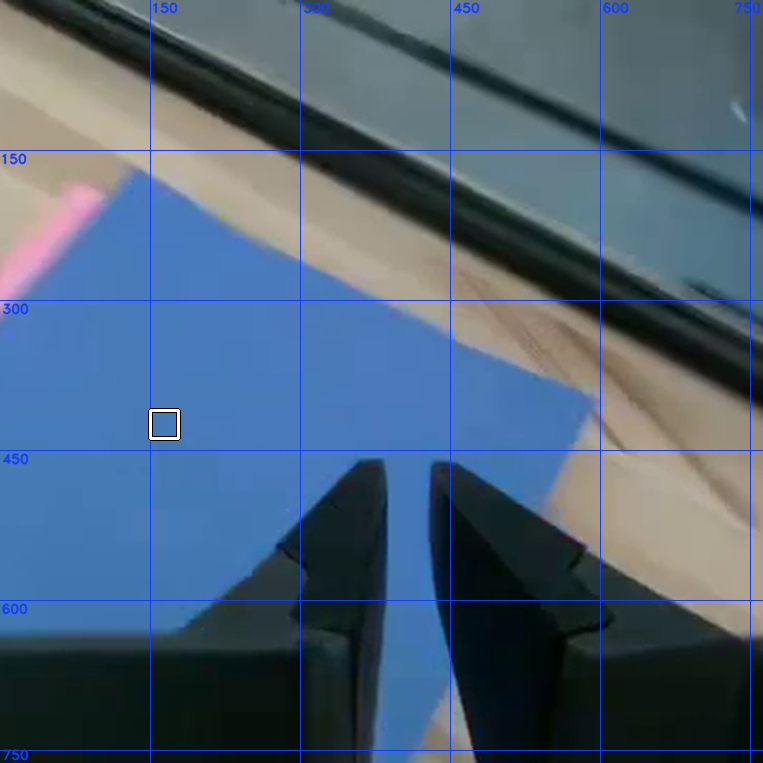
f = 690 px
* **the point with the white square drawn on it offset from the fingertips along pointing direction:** 6.3 inches
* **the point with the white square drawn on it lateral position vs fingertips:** 3.4 inches to the left
